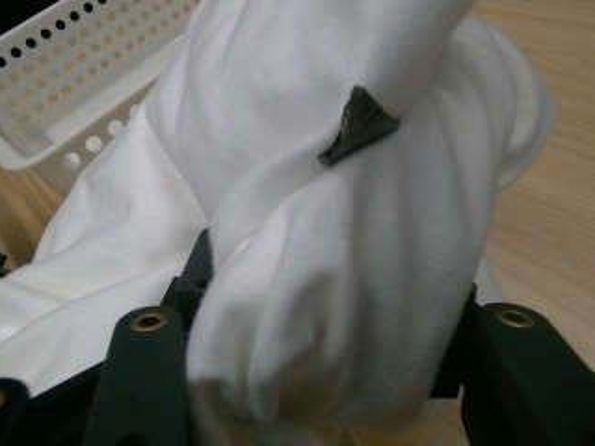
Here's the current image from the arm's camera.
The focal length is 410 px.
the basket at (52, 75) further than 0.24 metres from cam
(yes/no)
Yes
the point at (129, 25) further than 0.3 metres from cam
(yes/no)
Yes
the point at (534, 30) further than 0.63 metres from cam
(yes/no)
No
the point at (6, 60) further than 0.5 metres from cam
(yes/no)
No
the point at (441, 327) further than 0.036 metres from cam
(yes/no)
Yes
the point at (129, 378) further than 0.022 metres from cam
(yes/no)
Yes
